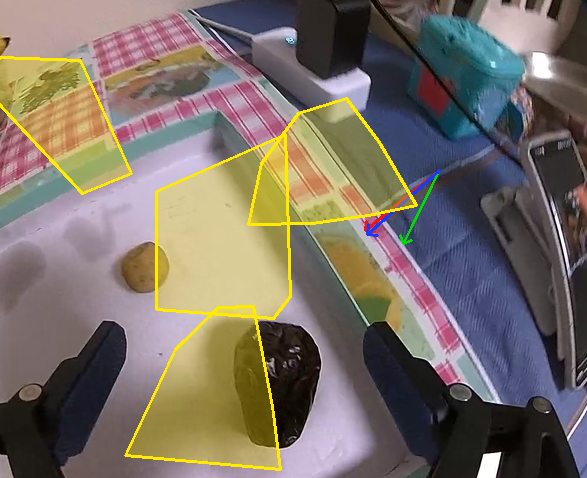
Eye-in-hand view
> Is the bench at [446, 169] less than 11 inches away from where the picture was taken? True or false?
True.
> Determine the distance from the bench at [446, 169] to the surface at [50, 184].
approx 10.7 inches
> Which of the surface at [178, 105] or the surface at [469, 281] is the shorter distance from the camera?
It looks like the surface at [469, 281] is nearer.
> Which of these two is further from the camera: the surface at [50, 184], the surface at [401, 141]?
The surface at [401, 141], by depth.
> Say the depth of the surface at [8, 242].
6.4 inches.
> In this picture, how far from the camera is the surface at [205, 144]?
8.0 inches from the camera.
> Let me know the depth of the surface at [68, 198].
It's about 6.8 inches away.
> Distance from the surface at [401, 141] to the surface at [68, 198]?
~9.4 inches
